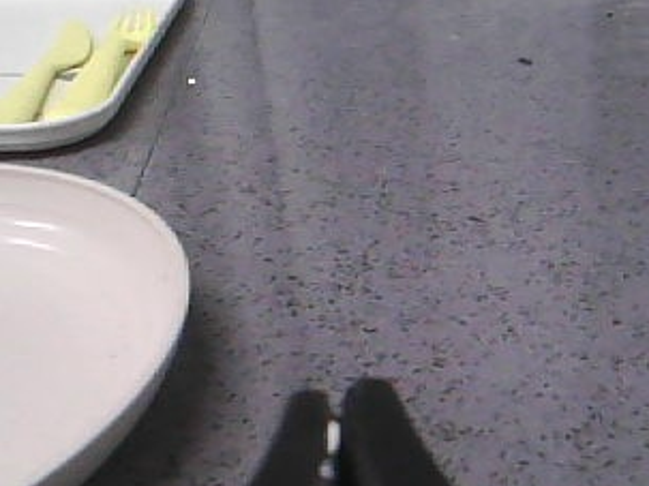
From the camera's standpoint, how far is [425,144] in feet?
1.41

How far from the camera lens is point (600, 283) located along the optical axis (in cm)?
32.6

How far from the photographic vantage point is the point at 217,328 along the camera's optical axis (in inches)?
12.28

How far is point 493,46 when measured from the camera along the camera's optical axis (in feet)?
1.79

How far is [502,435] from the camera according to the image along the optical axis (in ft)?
0.86

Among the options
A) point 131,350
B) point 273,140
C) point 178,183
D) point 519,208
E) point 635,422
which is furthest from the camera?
point 273,140

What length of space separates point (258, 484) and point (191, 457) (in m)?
0.17

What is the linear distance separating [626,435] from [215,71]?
0.32m

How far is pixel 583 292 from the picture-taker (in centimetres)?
32.2

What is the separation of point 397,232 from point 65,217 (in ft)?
0.36

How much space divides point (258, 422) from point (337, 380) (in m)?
0.03

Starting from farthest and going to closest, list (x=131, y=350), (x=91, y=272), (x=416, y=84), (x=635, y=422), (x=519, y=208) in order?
(x=416, y=84) > (x=519, y=208) > (x=91, y=272) > (x=131, y=350) > (x=635, y=422)

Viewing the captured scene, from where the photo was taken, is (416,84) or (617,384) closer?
(617,384)

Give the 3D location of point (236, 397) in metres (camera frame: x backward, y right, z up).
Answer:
(-0.282, -0.023, -0.041)

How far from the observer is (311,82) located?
0.50m

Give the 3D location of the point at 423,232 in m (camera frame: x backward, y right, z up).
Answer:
(-0.361, 0.034, 0.004)

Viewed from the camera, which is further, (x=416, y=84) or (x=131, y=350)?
(x=416, y=84)

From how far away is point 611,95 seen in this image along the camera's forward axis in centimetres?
47.4

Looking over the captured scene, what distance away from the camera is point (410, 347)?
0.979 feet

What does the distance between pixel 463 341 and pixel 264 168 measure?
0.14m

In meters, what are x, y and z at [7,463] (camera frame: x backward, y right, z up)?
(-0.262, -0.077, -0.053)

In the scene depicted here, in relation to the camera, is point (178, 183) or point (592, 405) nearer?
point (592, 405)

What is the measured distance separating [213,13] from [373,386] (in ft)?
1.75
